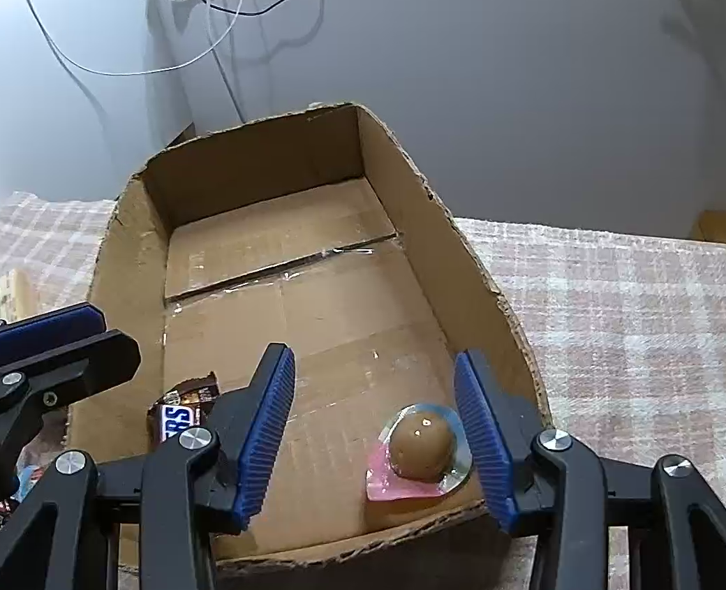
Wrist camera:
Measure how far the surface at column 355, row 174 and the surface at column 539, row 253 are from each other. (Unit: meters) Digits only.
0.144
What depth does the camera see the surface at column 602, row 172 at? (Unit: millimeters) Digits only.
586
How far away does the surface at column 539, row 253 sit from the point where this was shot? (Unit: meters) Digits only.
0.242
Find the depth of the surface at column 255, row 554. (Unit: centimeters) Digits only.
15.0
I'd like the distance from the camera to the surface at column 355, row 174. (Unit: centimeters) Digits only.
30.6
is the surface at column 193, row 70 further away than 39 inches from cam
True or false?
false
